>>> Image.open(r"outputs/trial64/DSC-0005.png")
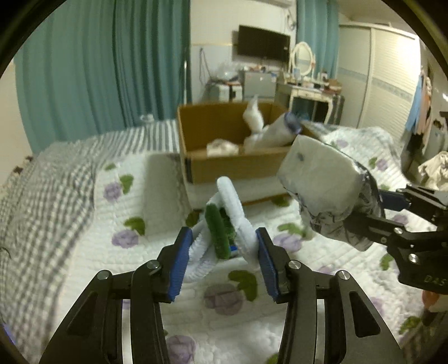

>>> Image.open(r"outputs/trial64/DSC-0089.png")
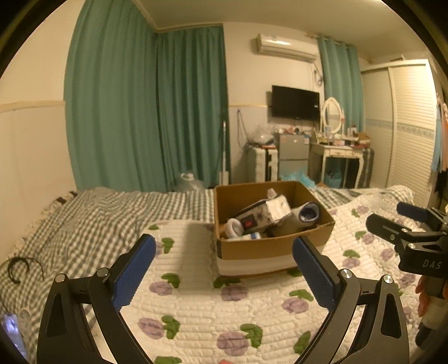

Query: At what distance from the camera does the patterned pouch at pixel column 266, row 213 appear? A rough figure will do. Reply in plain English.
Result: Looks like 307 mm.
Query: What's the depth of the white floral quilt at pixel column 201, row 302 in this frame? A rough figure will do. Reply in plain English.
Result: Approximately 250 mm.
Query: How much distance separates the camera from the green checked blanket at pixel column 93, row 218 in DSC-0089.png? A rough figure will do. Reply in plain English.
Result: It's about 366 mm away.
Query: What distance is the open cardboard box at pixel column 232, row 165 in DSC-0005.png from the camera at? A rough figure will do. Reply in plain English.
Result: It's 200 mm away.
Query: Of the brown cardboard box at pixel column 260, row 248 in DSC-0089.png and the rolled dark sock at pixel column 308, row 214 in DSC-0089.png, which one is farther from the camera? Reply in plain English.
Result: The rolled dark sock is further away.
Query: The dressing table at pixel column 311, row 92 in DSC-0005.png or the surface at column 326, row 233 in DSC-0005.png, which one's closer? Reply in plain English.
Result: It's the surface at column 326, row 233 in DSC-0005.png.
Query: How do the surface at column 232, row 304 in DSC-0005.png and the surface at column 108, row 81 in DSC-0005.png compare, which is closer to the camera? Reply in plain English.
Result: The surface at column 232, row 304 in DSC-0005.png is closer.
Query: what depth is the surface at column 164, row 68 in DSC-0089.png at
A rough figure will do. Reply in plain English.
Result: 1792 mm.
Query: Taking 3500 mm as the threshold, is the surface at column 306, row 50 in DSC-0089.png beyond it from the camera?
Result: No.
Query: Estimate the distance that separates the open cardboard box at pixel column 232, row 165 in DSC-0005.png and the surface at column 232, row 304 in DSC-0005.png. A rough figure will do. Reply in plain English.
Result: I'd say 166 mm.
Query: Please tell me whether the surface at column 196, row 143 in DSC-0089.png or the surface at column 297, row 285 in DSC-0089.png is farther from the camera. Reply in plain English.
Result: The surface at column 196, row 143 in DSC-0089.png sits farther back.
